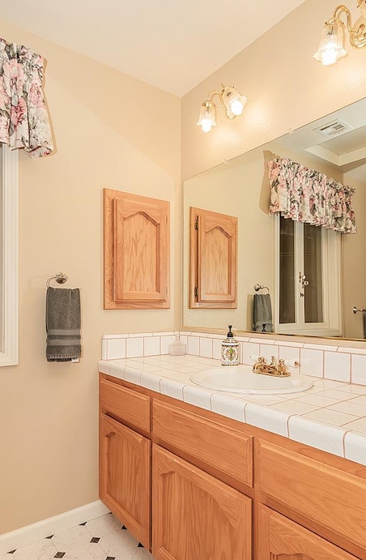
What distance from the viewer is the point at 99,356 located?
217 cm

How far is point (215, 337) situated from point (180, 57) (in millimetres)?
1530

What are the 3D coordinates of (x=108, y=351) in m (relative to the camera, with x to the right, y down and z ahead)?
(-0.41, 0.40, 2.18)

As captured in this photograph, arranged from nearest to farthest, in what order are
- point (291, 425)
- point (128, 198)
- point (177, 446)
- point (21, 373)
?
point (291, 425)
point (177, 446)
point (21, 373)
point (128, 198)

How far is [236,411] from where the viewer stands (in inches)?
47.0

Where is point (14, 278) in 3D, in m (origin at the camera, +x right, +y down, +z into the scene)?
(-0.80, 0.00, 1.92)

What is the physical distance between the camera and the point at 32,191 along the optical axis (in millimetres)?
1992

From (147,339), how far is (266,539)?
1398 millimetres

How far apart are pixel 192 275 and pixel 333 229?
100 centimetres

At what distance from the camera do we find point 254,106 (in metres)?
2.03

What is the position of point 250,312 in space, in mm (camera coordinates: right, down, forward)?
(346, 168, 1995)

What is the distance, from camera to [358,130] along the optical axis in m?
1.55

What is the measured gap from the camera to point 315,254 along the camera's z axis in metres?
1.71

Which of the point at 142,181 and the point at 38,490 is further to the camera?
the point at 142,181

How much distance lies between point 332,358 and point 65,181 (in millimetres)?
1560

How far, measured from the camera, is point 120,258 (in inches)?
88.0

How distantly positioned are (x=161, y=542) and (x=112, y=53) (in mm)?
2377

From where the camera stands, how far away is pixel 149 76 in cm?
239

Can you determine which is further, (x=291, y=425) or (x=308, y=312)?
(x=308, y=312)

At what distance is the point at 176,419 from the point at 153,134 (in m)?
1.73

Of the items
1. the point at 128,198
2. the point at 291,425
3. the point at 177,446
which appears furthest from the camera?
the point at 128,198

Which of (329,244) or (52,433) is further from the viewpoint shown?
(52,433)

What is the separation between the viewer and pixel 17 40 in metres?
2.00
